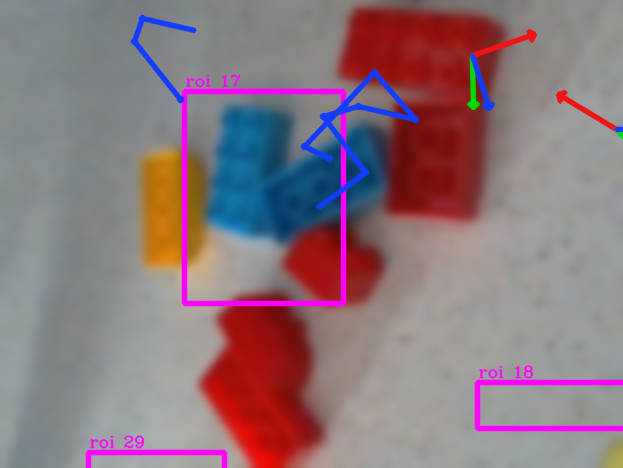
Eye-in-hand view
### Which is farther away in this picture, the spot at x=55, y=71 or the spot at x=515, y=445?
the spot at x=55, y=71

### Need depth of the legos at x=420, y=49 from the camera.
27 centimeters

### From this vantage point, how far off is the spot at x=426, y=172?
27 centimeters

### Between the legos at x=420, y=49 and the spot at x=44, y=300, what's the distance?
34 centimeters

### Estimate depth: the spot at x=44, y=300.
47 centimeters

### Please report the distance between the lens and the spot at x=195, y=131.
38 centimeters

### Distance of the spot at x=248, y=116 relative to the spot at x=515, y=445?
19 centimeters

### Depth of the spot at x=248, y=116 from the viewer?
32 centimeters

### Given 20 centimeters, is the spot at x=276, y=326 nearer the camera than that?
no

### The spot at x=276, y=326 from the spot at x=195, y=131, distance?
13 centimeters

